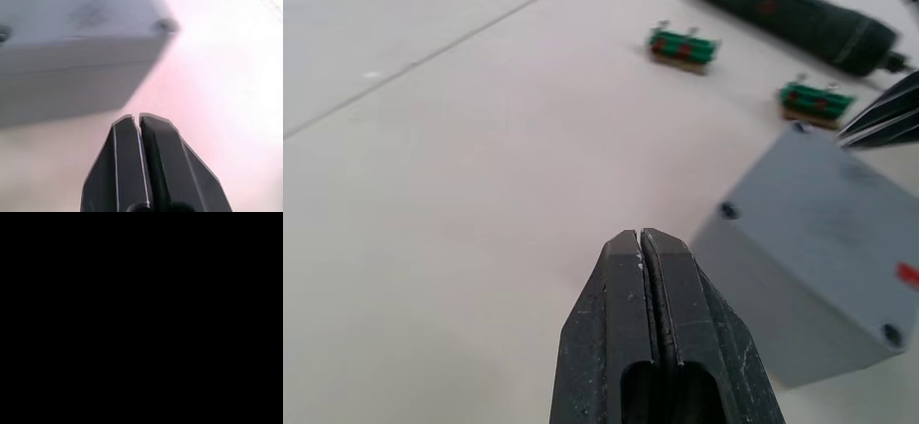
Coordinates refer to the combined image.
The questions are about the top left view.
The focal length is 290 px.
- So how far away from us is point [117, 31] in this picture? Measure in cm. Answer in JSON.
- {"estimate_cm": 10.6}
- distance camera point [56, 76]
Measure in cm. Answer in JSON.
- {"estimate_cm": 11.0}
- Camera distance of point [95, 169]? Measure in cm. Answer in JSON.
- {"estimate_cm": 7.1}
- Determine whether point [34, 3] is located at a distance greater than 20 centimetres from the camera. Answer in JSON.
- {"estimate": false}
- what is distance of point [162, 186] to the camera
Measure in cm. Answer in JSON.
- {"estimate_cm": 6.3}
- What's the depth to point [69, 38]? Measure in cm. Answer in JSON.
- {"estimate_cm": 9.7}
